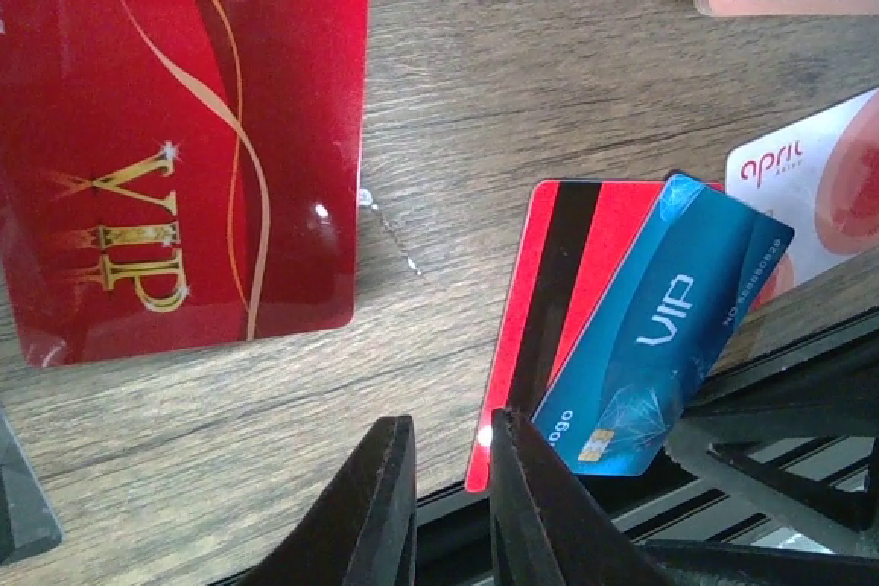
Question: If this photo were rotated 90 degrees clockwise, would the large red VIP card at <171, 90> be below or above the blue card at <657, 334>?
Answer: above

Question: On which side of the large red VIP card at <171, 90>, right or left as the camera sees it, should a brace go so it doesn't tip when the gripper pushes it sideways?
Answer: left

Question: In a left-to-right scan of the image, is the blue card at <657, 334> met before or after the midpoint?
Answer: after

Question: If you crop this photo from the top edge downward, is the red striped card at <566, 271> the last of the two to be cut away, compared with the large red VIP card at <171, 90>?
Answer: yes

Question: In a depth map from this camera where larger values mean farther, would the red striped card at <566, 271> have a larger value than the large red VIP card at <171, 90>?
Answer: yes

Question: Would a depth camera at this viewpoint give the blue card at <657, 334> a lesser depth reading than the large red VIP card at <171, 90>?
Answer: no

